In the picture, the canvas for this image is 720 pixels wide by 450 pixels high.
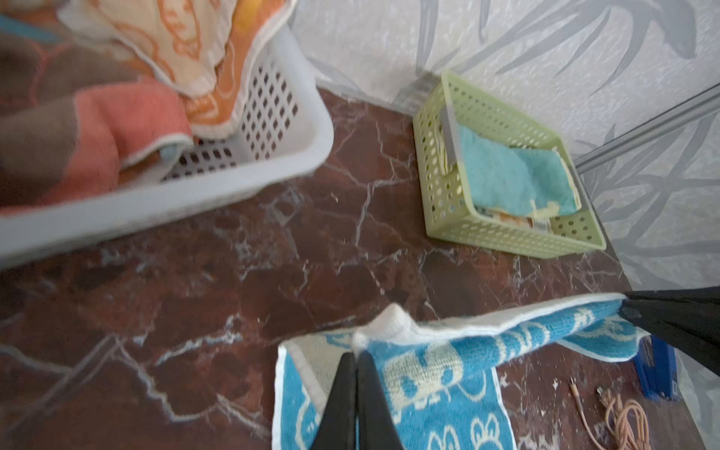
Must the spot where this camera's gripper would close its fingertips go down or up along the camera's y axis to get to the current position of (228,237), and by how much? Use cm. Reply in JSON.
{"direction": "up", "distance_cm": 4.0}

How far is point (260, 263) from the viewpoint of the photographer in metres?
0.230

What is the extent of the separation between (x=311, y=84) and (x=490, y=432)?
363 millimetres

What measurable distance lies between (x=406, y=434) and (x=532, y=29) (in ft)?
1.646

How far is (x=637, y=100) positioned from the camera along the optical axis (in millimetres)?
521

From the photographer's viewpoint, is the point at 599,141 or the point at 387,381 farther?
the point at 599,141

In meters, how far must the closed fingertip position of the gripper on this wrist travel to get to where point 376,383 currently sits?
0.020

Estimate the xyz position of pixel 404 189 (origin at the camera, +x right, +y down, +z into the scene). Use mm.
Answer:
(63, -45, 349)

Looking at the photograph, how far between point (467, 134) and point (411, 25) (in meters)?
0.162

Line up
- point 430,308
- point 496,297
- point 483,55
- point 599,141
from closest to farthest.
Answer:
point 430,308 → point 496,297 → point 483,55 → point 599,141

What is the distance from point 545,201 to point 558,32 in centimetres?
23.3

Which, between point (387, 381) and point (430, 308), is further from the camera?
point (430, 308)

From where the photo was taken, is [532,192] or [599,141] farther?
[599,141]

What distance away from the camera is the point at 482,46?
0.372 m

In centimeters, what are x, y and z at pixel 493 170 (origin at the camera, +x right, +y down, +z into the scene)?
(21.1, -7.9, 39.4)

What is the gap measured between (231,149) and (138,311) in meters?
0.148

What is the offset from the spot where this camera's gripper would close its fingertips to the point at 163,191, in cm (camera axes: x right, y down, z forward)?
(-9.2, -6.6, 2.6)

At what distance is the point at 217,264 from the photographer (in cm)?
21.4

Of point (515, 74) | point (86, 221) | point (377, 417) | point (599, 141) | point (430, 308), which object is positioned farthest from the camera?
point (599, 141)

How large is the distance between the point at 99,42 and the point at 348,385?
0.322 metres

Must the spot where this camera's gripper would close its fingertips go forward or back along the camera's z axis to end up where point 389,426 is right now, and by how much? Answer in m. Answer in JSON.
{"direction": "back", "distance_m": 0.032}

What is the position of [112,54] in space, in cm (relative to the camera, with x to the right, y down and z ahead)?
(-21.3, -13.7, 21.7)

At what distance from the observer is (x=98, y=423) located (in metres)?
0.155

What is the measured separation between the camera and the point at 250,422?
0.188 meters

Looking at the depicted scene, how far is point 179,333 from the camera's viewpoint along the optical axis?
0.188m

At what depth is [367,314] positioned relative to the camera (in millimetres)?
260

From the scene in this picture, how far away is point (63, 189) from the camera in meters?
0.163
